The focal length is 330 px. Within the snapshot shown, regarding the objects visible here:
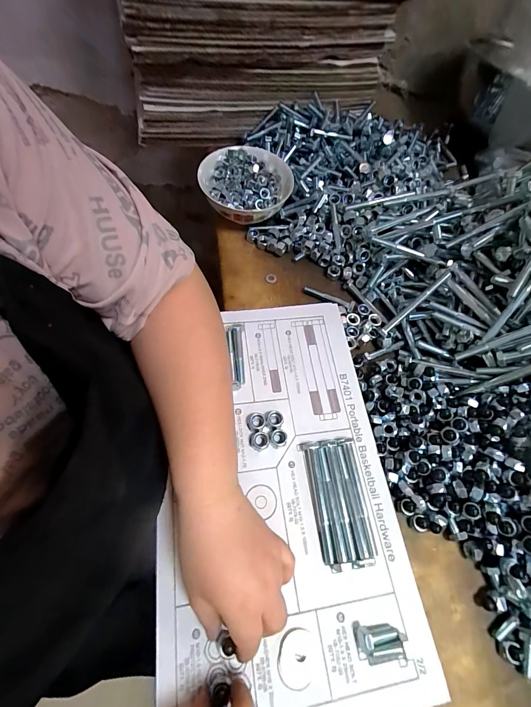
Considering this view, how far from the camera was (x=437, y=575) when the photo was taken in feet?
1.040

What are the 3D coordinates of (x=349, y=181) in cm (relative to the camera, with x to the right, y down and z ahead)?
(13.3, -27.2, 52.2)

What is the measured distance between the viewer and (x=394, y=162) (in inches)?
20.18

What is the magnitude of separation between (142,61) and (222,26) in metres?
0.116

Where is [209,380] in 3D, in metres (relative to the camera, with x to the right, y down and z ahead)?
(-0.043, 0.021, 0.252)

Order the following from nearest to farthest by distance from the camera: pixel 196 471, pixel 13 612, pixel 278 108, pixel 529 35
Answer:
pixel 13 612
pixel 196 471
pixel 278 108
pixel 529 35

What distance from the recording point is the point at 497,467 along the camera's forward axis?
1.067 ft

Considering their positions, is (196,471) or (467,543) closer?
(196,471)

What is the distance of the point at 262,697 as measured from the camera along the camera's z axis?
0.250 m

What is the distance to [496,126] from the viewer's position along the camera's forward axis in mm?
598

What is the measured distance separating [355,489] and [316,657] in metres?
0.134

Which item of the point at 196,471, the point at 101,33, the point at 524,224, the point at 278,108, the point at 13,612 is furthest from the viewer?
the point at 101,33

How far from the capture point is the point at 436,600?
12.09 inches

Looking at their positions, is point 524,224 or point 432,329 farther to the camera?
point 432,329

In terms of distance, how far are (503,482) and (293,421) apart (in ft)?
0.695

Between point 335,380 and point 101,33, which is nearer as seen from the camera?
point 335,380

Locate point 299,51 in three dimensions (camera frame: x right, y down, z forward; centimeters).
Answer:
(5.0, -44.6, 48.8)

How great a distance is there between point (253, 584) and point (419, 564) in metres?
0.193

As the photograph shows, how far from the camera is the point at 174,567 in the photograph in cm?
28.0

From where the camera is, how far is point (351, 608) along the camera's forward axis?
0.928ft

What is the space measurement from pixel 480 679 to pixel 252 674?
0.646 feet

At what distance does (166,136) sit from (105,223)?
44.0 centimetres

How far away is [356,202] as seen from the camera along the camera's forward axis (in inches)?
18.38
